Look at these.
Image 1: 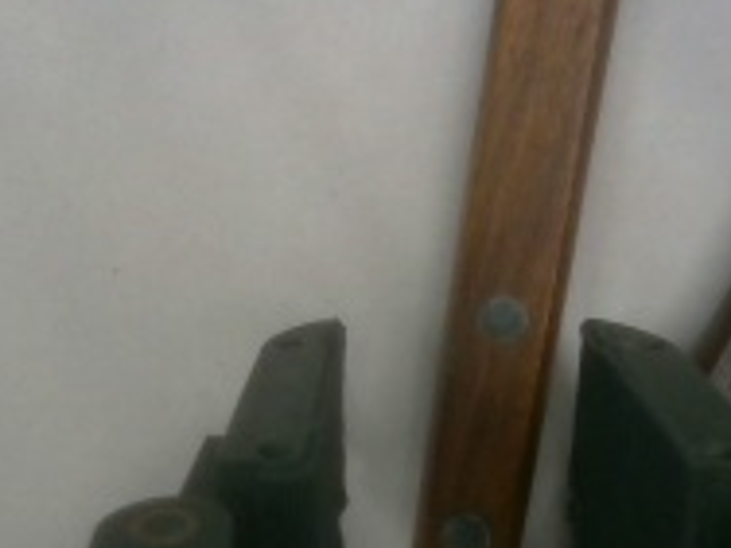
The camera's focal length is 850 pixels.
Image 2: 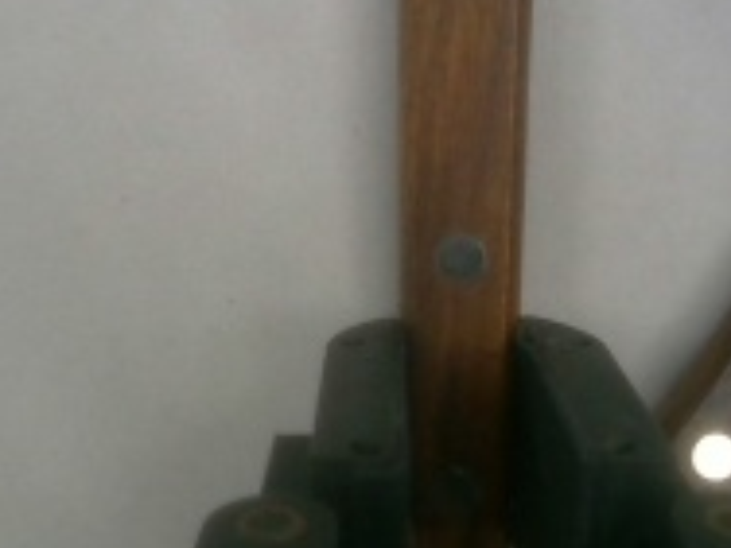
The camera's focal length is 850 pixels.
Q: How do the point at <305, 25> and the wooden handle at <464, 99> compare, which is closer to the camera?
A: wooden handle at <464, 99>
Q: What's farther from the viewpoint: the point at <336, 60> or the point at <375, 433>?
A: point at <336, 60>
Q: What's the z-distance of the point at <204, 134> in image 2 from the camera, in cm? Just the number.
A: 11.7
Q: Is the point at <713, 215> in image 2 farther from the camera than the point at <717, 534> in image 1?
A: Yep.
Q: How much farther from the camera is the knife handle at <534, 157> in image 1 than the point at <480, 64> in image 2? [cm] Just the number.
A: 2.7
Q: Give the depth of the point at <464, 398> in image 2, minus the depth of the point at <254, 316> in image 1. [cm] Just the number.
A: -3.6
